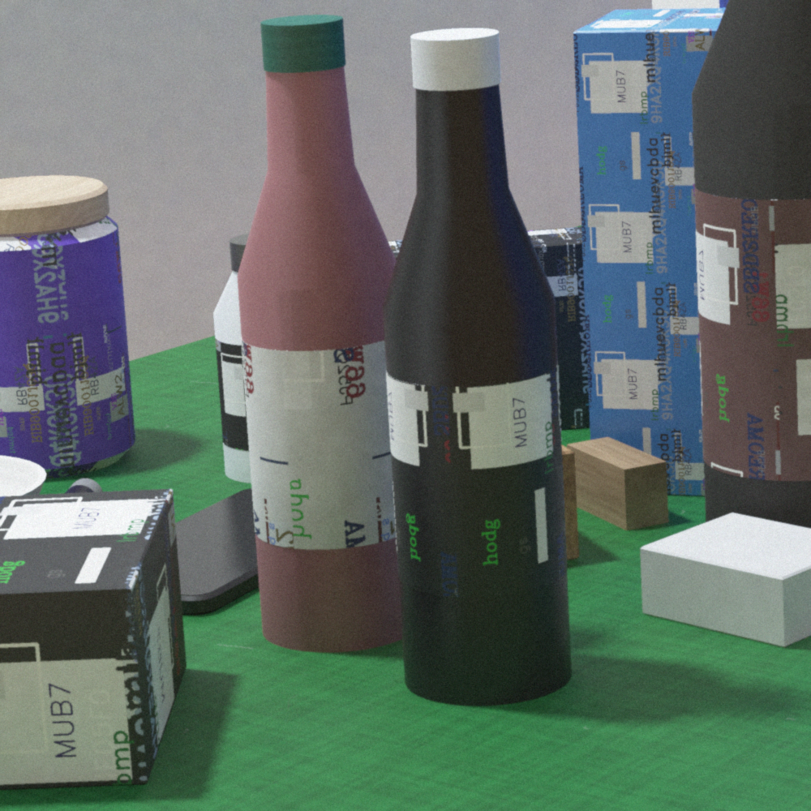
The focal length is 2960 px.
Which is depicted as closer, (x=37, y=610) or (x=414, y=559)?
(x=37, y=610)

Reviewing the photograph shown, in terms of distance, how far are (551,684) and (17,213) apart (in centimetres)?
40.7

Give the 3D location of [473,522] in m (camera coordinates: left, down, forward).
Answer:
(-0.023, 0.040, 1.016)

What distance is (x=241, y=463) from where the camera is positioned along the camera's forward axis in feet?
4.371

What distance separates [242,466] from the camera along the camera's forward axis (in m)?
1.332

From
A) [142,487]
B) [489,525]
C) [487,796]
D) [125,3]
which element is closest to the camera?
[487,796]

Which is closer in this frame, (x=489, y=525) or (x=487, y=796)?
(x=487, y=796)

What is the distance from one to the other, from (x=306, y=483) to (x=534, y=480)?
10.3 cm

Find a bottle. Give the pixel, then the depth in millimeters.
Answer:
(317, 362), 1070 millimeters

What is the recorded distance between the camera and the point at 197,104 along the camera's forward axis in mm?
1914

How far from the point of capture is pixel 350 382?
3.524ft

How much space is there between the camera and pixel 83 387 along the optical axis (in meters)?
1.350

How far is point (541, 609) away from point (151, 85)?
36.06 inches

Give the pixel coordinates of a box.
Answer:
(733, 579)

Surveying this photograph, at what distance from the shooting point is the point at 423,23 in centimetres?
208.1

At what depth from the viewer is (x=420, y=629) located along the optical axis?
40.82 inches

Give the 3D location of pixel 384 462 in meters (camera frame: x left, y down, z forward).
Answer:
(0.008, 0.021, 1.088)

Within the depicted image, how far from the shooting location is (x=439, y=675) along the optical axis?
3.397 feet

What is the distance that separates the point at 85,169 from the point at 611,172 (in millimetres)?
665
